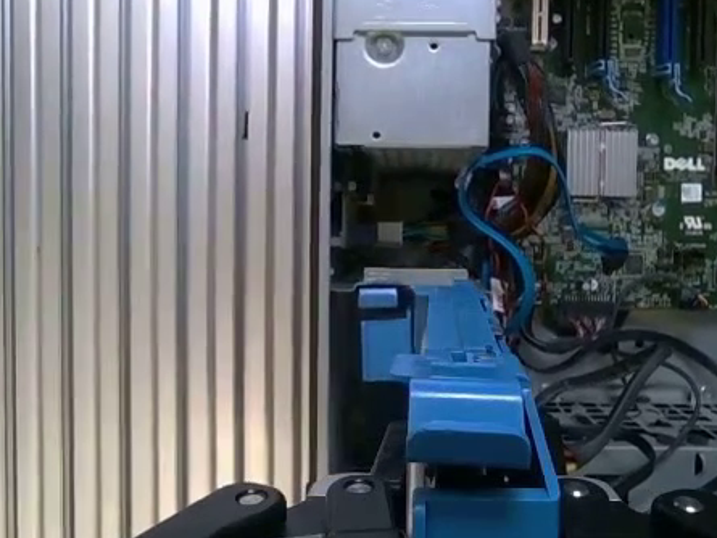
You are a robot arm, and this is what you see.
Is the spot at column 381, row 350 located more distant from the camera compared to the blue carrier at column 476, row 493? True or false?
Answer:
True.
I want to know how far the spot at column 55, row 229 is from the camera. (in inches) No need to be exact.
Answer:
17 inches.
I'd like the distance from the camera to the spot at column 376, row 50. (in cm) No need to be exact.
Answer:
25 centimetres.
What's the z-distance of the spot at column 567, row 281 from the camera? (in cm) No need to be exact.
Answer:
40 centimetres.
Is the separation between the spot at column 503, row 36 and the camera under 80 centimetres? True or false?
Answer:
True.
